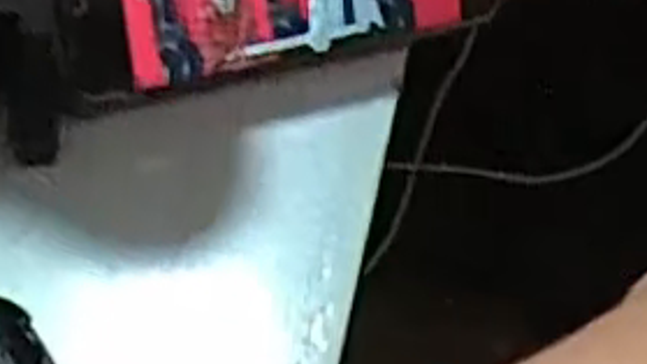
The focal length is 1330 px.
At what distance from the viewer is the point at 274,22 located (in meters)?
0.450

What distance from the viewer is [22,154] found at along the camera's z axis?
428 millimetres

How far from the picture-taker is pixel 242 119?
0.445 metres

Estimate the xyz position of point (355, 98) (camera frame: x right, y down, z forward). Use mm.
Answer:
(11, -29, 455)

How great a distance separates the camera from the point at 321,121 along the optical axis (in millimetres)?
450

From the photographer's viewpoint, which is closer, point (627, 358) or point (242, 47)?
point (627, 358)

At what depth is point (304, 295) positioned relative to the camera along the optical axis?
0.403 meters

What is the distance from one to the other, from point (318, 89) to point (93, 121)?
0.078m

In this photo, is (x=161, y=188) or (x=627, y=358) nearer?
(x=627, y=358)

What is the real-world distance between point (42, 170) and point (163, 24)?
0.062m

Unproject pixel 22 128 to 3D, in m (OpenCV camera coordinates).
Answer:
(-0.099, -0.017, 0.433)

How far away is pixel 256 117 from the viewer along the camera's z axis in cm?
44.7

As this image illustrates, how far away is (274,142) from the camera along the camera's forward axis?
445 mm

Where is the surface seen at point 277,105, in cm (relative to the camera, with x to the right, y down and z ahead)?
(-1.6, -2.6, 45.2)

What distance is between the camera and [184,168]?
435mm

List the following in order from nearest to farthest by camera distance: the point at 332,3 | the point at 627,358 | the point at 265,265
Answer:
the point at 627,358 → the point at 265,265 → the point at 332,3

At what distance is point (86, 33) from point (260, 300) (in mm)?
108

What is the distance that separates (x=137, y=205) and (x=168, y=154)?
0.021 metres

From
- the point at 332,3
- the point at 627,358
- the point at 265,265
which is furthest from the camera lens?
the point at 332,3

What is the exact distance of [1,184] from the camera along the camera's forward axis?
0.420m

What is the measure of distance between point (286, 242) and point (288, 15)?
0.267 ft

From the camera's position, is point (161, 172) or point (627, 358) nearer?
point (627, 358)

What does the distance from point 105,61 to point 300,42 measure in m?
0.067
